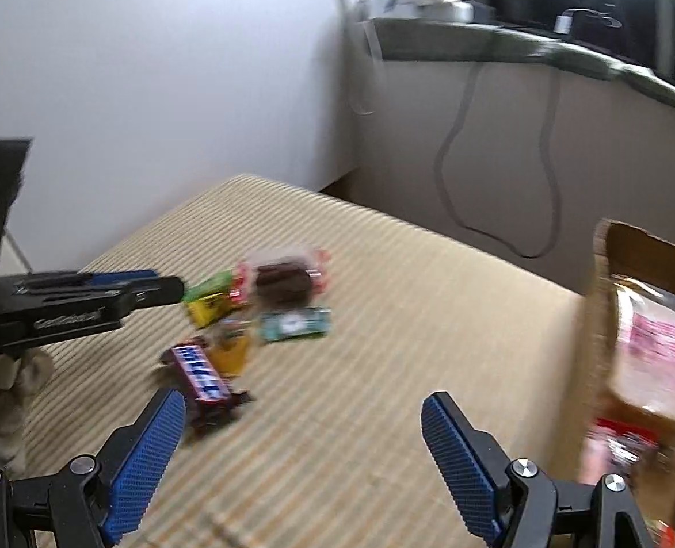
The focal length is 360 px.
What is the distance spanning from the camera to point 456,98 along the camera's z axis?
51.1cm

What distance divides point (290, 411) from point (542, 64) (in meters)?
0.548

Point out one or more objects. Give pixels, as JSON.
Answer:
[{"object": "box", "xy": [655, 351]}]

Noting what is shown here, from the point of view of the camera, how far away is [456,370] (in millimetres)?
221

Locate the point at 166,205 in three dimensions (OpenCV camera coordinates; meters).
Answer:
(-0.231, -0.097, 0.438)

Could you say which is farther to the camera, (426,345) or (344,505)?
(426,345)

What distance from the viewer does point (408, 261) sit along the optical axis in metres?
0.303

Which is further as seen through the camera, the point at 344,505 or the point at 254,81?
the point at 254,81

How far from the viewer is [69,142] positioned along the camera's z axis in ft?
0.969

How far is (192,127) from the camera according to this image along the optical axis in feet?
1.391

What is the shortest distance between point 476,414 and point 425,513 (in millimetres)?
69

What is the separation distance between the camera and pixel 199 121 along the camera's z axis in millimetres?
428

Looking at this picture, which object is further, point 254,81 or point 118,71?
point 254,81

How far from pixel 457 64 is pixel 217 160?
40.9 centimetres

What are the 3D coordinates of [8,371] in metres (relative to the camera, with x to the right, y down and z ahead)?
(-0.169, 0.048, 0.118)

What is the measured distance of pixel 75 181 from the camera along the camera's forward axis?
32.0 cm

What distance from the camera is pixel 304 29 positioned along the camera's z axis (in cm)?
49.3

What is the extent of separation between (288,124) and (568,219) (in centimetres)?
49.9
